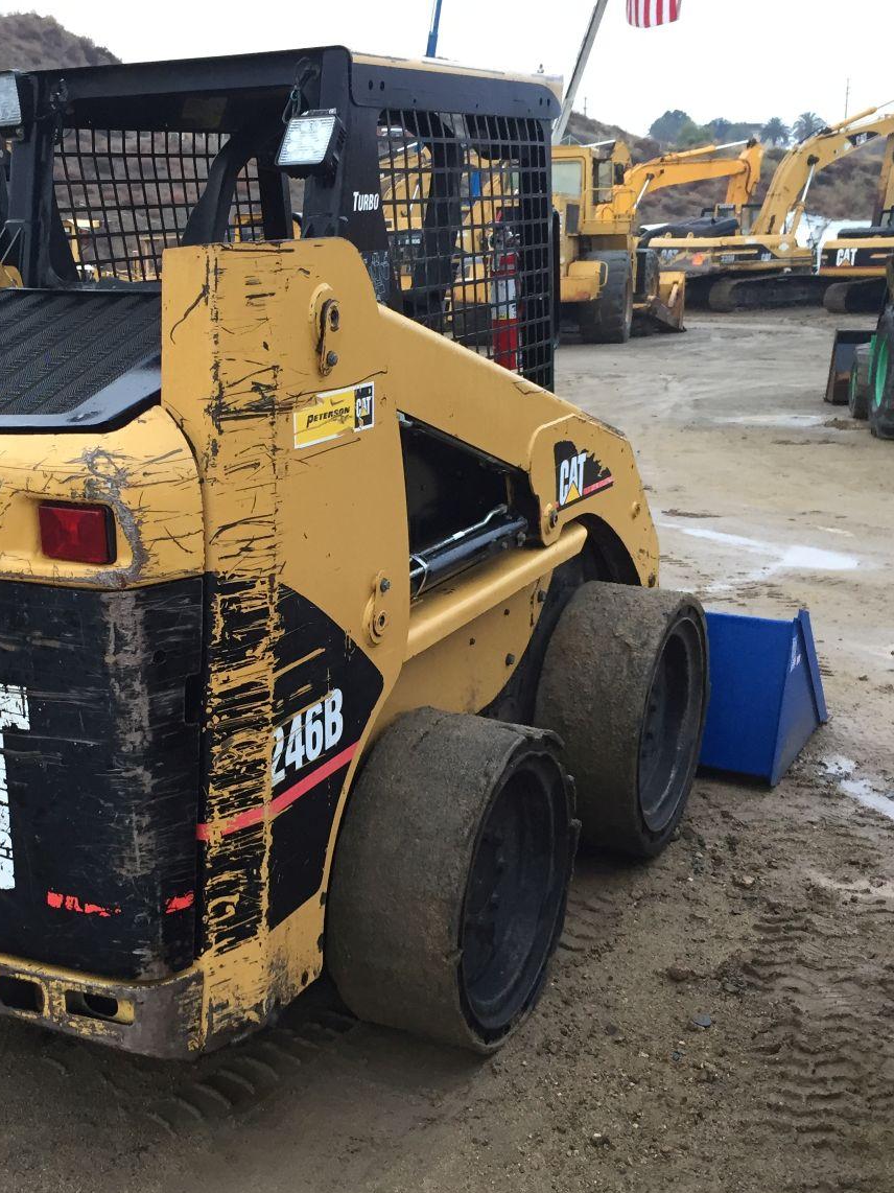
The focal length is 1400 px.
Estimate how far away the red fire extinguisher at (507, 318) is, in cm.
400.8
